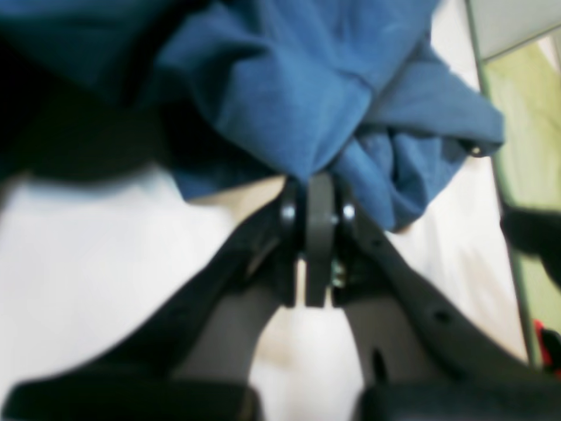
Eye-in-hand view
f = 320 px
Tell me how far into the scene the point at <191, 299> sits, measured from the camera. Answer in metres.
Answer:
0.067 m
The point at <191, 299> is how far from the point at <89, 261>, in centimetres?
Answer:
9.2 cm
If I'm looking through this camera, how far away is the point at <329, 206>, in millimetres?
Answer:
99 mm
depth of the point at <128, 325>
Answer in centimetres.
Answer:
13.8 cm
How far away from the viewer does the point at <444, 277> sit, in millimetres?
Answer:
288 mm
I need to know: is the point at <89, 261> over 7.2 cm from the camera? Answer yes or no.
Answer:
yes
